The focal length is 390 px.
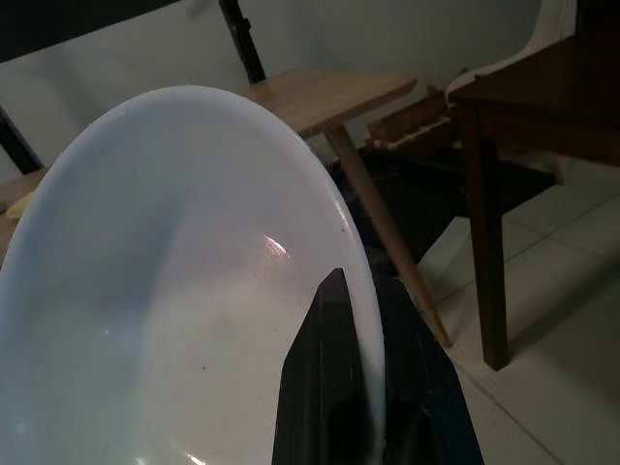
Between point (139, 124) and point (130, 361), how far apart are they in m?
0.09

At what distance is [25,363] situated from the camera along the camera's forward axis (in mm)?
134

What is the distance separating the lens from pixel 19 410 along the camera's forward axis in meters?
0.13

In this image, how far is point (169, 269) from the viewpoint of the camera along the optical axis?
0.14 meters

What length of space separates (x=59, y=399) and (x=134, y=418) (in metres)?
0.03

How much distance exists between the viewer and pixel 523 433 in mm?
769

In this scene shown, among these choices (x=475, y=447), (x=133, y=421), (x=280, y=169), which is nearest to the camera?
(x=475, y=447)

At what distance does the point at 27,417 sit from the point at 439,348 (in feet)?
0.45

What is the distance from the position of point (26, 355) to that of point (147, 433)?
0.05 m

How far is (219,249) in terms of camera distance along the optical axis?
0.432ft

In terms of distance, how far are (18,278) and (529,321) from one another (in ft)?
3.44

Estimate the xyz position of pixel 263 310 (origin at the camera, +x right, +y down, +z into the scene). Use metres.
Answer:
(-0.014, 0.026, 0.123)

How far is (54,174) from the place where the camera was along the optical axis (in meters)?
0.12

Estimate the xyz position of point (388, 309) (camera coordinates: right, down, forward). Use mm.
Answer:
(16, 16, 78)

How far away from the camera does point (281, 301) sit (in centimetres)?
11.9

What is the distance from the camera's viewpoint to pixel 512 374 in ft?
2.80

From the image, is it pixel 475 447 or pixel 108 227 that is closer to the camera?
pixel 475 447

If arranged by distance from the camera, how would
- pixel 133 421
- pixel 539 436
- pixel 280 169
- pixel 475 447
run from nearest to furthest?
1. pixel 475 447
2. pixel 280 169
3. pixel 133 421
4. pixel 539 436

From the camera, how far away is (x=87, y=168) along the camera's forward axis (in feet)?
0.40

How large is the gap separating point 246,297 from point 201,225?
29 mm

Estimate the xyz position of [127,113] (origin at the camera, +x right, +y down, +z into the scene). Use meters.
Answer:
(-0.050, -0.031, 0.109)

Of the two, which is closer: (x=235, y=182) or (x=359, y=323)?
(x=359, y=323)

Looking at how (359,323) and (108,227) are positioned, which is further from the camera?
(108,227)
